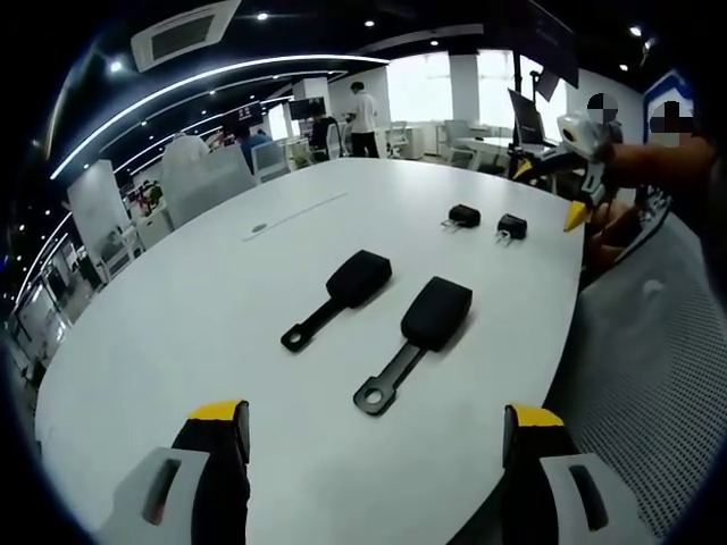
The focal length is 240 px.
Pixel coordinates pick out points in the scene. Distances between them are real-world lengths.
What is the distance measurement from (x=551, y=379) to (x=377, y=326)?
0.186 metres

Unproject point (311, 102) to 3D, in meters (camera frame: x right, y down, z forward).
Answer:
(-0.892, -2.678, 2.640)

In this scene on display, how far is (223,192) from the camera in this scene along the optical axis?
87.2 centimetres

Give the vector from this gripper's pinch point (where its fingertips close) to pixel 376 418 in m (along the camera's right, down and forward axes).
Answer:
(-0.001, 0.046, 0.057)

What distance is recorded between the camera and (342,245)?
37.0 cm

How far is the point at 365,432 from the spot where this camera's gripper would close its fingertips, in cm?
7.4

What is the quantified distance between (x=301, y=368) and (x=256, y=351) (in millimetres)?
61

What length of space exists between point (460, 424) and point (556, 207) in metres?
0.574

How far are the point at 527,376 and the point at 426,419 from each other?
10.3cm

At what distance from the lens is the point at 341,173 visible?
73.9 cm

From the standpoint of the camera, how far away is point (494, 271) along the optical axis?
289mm

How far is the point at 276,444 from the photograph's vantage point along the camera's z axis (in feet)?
0.514

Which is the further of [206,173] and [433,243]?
[206,173]

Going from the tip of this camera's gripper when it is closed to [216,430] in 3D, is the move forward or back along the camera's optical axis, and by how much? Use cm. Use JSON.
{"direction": "back", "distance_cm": 5.2}

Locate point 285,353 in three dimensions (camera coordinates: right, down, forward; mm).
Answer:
(-89, 67, 228)

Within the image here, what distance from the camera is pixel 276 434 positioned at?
6.44 inches

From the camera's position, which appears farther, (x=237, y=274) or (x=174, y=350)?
(x=237, y=274)

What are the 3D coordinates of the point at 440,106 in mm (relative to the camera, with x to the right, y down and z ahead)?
(1221, -3323, 3356)

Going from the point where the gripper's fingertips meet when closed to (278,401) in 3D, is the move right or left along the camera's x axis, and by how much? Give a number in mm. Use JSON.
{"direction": "left", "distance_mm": 89}

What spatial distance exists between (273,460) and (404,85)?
5.260 m

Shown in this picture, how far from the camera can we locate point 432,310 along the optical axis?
21.9 cm

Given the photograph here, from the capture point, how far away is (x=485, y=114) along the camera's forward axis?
3.001 m

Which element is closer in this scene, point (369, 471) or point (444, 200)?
point (369, 471)

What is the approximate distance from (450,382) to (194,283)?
1.407ft

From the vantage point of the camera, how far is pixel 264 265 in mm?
356

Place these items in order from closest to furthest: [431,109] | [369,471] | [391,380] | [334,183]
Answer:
1. [369,471]
2. [391,380]
3. [334,183]
4. [431,109]

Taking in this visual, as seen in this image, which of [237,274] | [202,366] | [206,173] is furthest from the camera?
[206,173]
